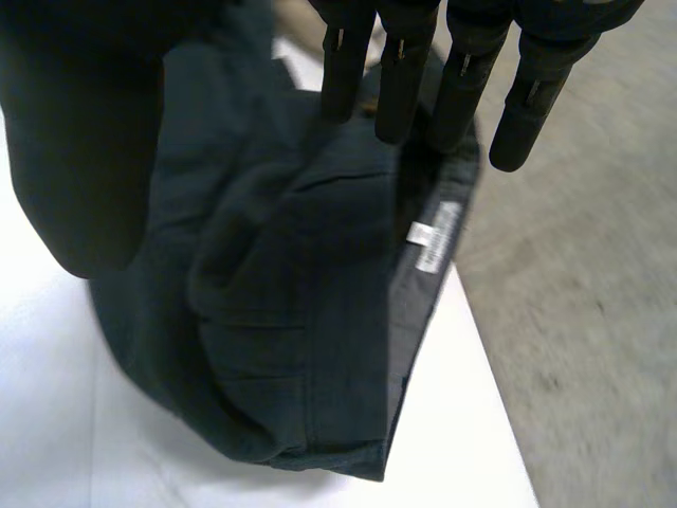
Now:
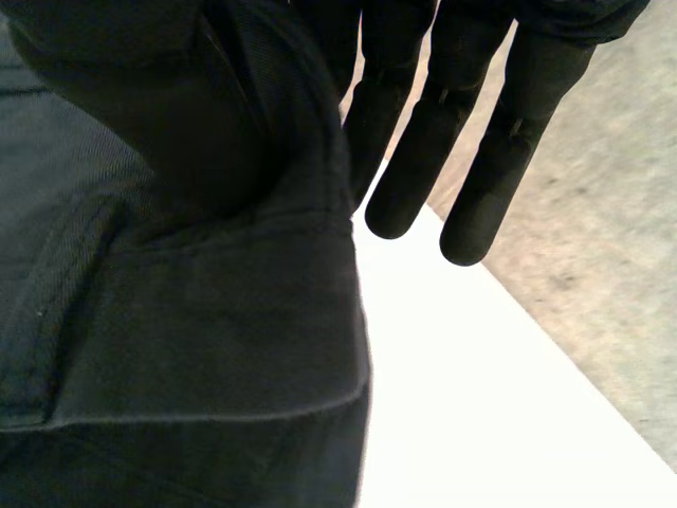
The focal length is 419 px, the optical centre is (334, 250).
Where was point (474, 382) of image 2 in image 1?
[416, 434]
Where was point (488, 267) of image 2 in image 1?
[484, 339]
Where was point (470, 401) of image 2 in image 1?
[403, 449]
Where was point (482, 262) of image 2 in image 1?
[481, 333]
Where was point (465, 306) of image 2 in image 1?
[444, 364]
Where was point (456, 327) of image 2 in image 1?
[424, 379]
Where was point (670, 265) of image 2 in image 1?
[656, 411]
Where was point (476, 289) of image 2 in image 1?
[463, 354]
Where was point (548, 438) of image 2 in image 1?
out of view
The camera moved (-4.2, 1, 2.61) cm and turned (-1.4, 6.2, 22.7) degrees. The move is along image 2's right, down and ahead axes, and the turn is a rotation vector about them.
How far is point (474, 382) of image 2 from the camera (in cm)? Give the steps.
Match in image 1: (416, 434)
Lens distortion: small
Corrected for the turn = (416, 434) rotated by (1.4, -6.2, -22.7) degrees = (431, 383)
Shift in x = 431 - 474 = -43 px
Pixels from centre = 431 - 334 = 97 px
Depth = (focal length * move right - pixels from centre * move ahead) / shift = (419 * (-4.2) - 97 * 2.61) / (-43) = (-1759.8 - 253.17) / (-43) = -2012.97 / (-43) = 46.8 cm
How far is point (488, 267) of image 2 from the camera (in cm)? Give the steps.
Match in image 1: (484, 339)
Lens distortion: small
Corrected for the turn = (484, 339) rotated by (1.4, -6.2, -22.7) degrees = (455, 272)
Shift in x = 455 - 488 = -33 px
Pixels from centre = 455 - 334 = 121 px
Depth = (focal length * move right - pixels from centre * move ahead) / shift = (419 * (-4.2) - 121 * 2.61) / (-33) = (-1759.8 - 315.81) / (-33) = -2075.61 / (-33) = 62.9 cm
